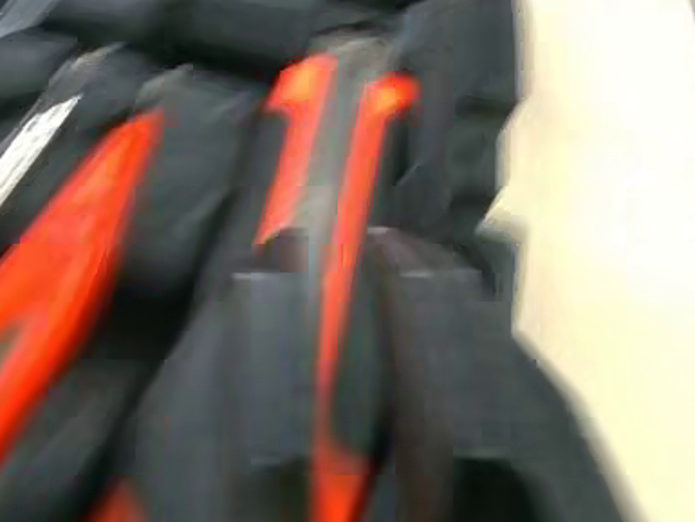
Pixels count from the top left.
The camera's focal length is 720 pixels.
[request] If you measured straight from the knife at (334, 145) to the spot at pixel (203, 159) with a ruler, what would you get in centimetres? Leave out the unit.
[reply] 3
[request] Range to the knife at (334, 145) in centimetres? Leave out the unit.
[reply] 15
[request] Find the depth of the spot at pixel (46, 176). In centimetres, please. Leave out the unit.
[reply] 14
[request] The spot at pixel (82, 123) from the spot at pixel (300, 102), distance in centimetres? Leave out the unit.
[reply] 5
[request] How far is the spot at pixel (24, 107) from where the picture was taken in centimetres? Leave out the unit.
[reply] 15
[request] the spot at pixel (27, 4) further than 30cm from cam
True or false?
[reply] False
